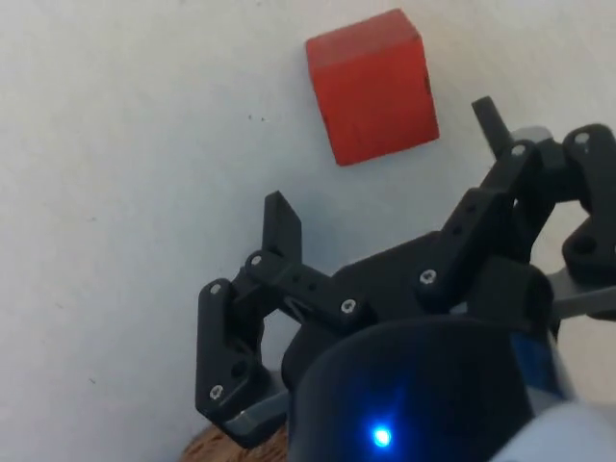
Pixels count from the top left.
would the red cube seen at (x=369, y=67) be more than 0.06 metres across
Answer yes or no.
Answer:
No
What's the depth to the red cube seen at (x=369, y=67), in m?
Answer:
Approximately 0.245 metres.
